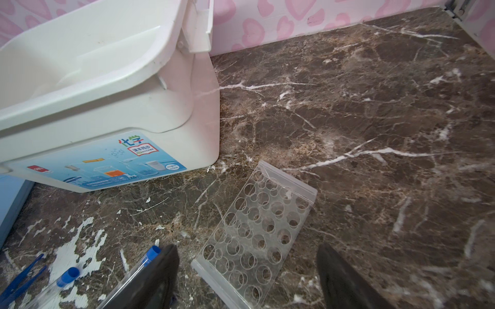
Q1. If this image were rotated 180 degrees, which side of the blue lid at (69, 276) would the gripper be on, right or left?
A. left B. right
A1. A. left

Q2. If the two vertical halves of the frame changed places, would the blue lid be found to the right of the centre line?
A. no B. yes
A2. B. yes

